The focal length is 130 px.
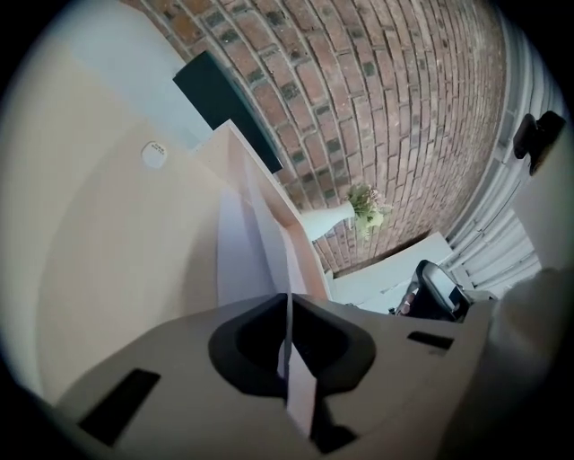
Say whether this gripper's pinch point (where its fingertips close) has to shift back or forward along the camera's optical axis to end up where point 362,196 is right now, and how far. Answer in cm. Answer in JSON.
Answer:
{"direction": "forward", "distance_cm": 28.5}

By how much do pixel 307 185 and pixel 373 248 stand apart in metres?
0.93

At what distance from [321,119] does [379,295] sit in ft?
8.12

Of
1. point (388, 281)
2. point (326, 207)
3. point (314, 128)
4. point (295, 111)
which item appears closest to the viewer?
point (295, 111)

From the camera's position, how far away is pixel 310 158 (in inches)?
16.12

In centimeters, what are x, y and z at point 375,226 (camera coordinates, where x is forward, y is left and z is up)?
(78.2, -57.4, 0.4)

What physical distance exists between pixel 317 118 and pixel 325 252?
79.8cm

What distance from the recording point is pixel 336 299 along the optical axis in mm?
1162

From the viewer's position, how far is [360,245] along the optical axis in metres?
0.95

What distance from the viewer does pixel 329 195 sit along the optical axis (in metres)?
0.54

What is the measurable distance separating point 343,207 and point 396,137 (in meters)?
0.35

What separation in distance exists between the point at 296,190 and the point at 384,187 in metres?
0.43

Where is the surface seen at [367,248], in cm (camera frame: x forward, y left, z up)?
(101.3, -66.7, -17.3)

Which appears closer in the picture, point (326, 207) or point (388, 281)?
point (326, 207)

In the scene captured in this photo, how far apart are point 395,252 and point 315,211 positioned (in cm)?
139.6

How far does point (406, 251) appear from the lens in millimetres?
1061

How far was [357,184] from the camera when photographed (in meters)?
0.51

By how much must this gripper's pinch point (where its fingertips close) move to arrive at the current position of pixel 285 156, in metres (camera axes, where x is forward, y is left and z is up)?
(0.284, 0.010, 0.274)

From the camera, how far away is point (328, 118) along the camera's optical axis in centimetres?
31.8

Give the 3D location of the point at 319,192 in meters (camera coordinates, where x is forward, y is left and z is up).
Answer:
(0.521, -0.133, 0.138)

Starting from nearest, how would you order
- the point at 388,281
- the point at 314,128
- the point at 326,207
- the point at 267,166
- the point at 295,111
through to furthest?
1. the point at 267,166
2. the point at 295,111
3. the point at 314,128
4. the point at 326,207
5. the point at 388,281

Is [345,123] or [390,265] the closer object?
[345,123]

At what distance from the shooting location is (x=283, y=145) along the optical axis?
0.37 metres

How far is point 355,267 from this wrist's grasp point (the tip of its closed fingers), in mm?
1461

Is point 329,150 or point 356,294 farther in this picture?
point 356,294

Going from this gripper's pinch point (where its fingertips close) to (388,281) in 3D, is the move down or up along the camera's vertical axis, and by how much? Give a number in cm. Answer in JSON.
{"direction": "down", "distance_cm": 44.1}

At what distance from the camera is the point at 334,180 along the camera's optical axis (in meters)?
0.48
